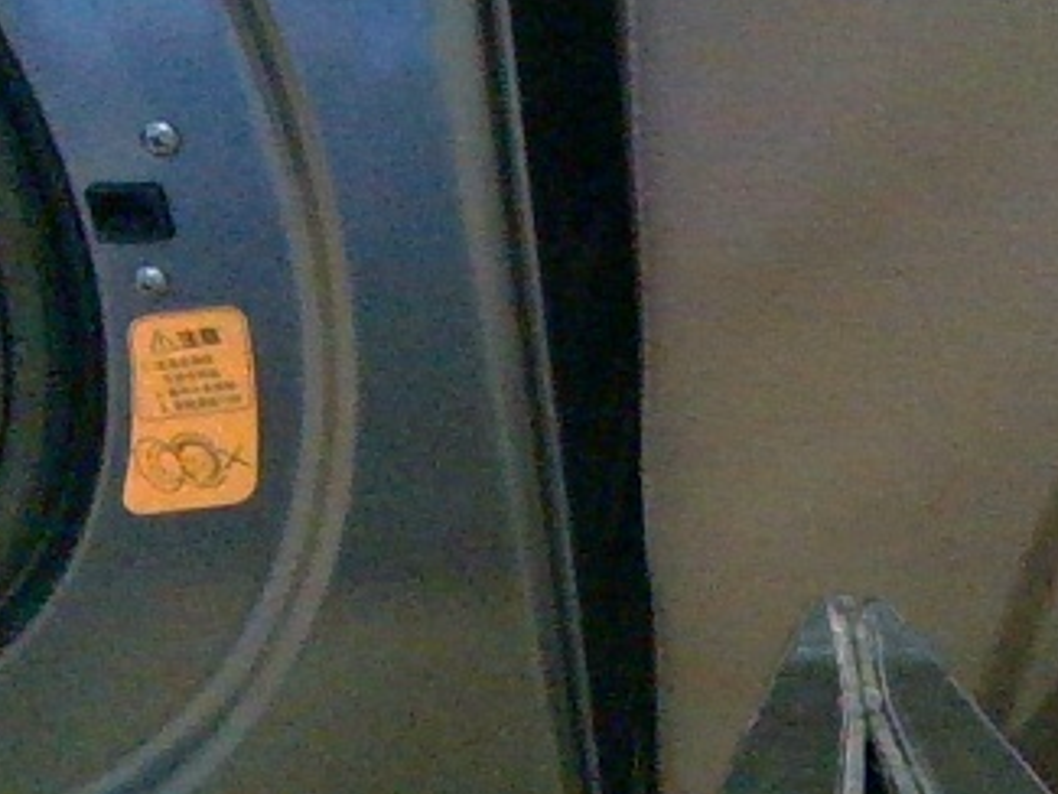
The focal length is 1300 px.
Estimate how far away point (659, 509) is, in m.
0.374
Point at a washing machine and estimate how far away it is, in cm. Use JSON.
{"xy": [125, 645], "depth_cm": 37.5}
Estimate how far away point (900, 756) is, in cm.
8.1
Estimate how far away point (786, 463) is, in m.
0.359
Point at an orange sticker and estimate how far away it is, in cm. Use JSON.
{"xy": [190, 356], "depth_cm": 32.6}
